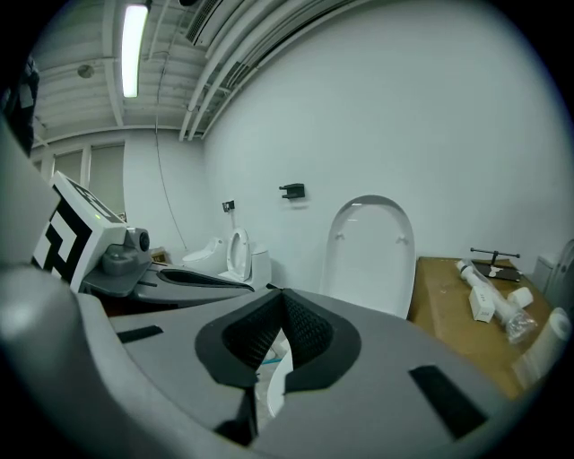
What is the distance between the camera and the spot at (282, 175)?
(a) 1135 mm
(b) 775 mm
(c) 2436 mm
(d) 1663 mm
Answer: (a) 1135 mm
What's the spatial distance between the spot at (297, 238) and the spot at (183, 163)?
(a) 2760 mm
(b) 1567 mm
Answer: (a) 2760 mm
From where this photo was taken, how far away is the spot at (183, 163)?
(a) 2226 mm
(b) 1069 mm
(c) 4635 mm
(d) 9650 mm
Answer: (a) 2226 mm
So which is further, the spot at (406, 257) or the spot at (287, 162)?
(a) the spot at (287, 162)
(b) the spot at (406, 257)
Answer: (a) the spot at (287, 162)
